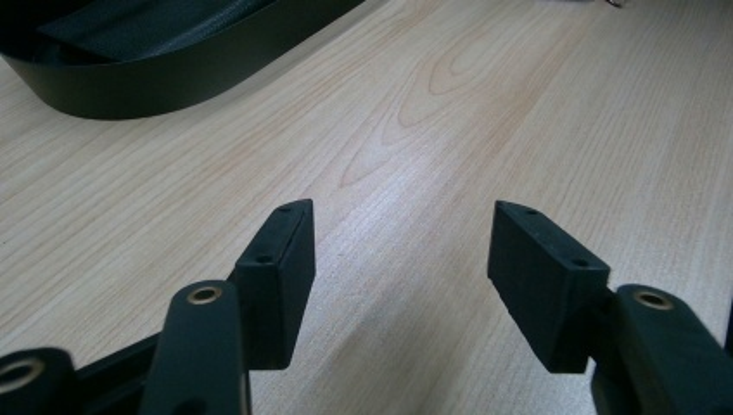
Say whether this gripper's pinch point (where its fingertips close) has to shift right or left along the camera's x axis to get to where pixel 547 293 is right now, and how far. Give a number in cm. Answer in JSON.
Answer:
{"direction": "right", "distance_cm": 2.5}

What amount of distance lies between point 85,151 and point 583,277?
0.691ft

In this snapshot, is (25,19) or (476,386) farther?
(25,19)

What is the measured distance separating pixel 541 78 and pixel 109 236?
8.66 inches

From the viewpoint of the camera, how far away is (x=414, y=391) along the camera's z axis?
112mm

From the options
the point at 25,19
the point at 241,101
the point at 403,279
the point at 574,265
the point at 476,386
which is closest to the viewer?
the point at 574,265

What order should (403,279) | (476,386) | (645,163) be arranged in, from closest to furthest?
(476,386)
(403,279)
(645,163)

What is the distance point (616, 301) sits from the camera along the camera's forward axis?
6.5 cm

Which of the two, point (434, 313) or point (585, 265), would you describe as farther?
point (434, 313)

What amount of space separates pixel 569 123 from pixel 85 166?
23.0cm

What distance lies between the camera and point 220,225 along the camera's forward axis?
0.151m

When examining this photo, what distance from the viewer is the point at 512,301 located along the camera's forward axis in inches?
3.47

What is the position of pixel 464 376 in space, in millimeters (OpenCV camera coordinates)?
(30, 52, 114)

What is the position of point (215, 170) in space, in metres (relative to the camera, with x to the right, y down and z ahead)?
(-0.068, -0.017, 0.169)

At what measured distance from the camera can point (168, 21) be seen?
0.724ft

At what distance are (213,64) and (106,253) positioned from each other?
10.3cm

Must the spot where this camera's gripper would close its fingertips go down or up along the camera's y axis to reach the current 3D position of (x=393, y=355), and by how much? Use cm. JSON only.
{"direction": "down", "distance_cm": 4.0}

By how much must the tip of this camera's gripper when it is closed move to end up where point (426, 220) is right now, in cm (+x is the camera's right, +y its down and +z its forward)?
(1.4, -0.1, 3.6)

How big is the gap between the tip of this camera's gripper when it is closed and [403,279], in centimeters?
2.9

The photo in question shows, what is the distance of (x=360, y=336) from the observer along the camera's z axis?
0.122 m

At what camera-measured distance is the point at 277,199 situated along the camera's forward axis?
6.21 inches

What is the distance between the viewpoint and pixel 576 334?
0.231 feet

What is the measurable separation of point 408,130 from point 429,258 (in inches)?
2.74

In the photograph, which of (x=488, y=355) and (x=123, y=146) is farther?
(x=123, y=146)

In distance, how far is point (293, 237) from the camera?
3.22 inches

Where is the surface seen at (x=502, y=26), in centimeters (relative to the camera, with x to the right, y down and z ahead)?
(8.7, -11.4, 23.5)

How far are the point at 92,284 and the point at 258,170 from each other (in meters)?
0.076
